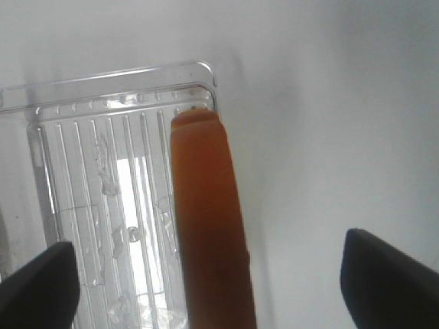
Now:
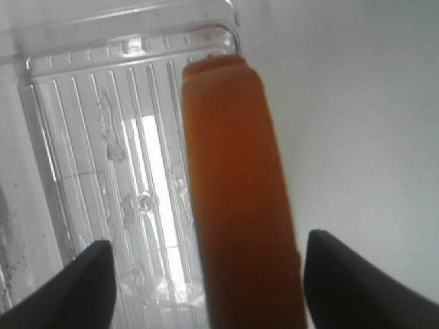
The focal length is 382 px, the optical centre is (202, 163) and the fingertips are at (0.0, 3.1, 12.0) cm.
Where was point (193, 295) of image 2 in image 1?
[174, 322]
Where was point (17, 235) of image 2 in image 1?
[17, 261]
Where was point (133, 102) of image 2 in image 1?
[127, 144]
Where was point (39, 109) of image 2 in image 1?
[44, 148]
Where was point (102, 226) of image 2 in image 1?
[94, 256]
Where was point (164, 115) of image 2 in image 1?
[153, 156]
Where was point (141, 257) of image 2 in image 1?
[127, 285]
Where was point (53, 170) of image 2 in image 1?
[53, 203]
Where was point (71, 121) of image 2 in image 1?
[71, 159]
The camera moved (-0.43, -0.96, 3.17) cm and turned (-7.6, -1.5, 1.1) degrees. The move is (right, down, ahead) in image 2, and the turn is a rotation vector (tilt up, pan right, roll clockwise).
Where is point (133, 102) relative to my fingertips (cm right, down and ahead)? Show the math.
Match in image 1: (127, 144)
Lens distortion: small
With the camera's turn undone = (127, 144) rotated by (7.6, 1.5, -1.1) degrees = (135, 94)
Disparity in y = 94 - 102 = -8 px, too small to triangulate
Estimated depth ~ 20.3 cm
Right of the camera = (x - centre x) * depth / focal length = (133 - 202) * 20.3 / 382 = -3.7 cm
Down from the camera = (y - centre y) * depth / focal length = (102 - 163) * 20.3 / 382 = -3.2 cm
Offset = (right, down, depth) - fingertips = (-3.7, -3.2, 20.3) - (0.0, 3.1, 12.0) = (-3.7, -6.3, 8.3) cm
Between the fingers? no
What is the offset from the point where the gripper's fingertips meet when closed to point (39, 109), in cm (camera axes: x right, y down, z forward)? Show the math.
Match in image 1: (44, 148)
Lens distortion: small
With the camera's turn undone = (44, 148) rotated by (7.6, 1.5, -1.1) degrees = (53, 100)
Disparity in x = 53 - 39 = 14 px
Pixels from centre = 53 - 202 = -149 px
Depth = (focal length * move right - pixels from centre * move ahead) / disparity = (382 * (-0.43) - (-149) * 3.17) / 14 = (-164.26 - (-472.33)) / 14 = 308.07 / 14 = 22.0 cm
Right of the camera = (x - centre x) * depth / focal length = (39 - 202) * 22.0 / 382 = -9.4 cm
Down from the camera = (y - centre y) * depth / focal length = (109 - 163) * 22.0 / 382 = -3.1 cm
Offset = (right, down, depth) - fingertips = (-9.4, -3.1, 22.0) - (0.0, 3.1, 12.0) = (-9.4, -6.2, 10.0) cm
Between the fingers? no
